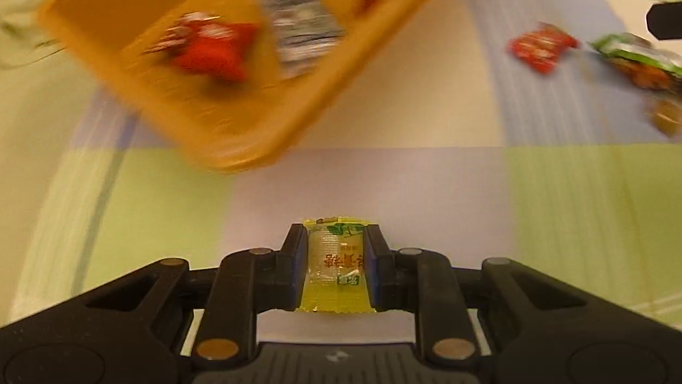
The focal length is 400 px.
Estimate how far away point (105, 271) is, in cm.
17.6
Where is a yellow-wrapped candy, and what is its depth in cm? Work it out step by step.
Location: (335, 269)
Endpoints: (335, 314), (338, 217)
Apparent size = √((338 − 335)² + (314 − 217)²) = 97 px
True size ≈ 3.4 cm
Distance from the camera = focal length × true size / apparent size = 400 × 3.4 / 97 = 14.0 cm
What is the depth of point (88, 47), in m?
0.178
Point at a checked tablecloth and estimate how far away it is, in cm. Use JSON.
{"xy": [401, 183], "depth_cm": 20.2}
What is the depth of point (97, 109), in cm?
23.9
